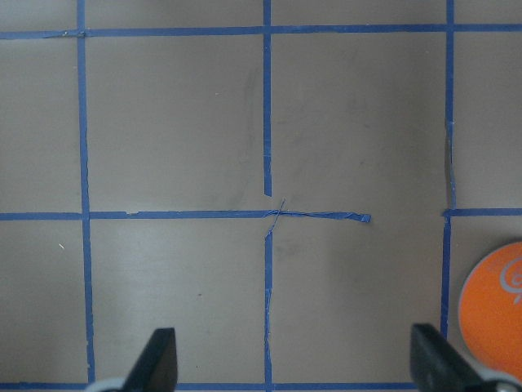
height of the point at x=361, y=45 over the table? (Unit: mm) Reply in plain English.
It's 0 mm up.
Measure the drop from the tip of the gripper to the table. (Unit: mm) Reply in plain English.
I'd estimate 346 mm.
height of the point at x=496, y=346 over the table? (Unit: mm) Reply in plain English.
Its height is 94 mm.
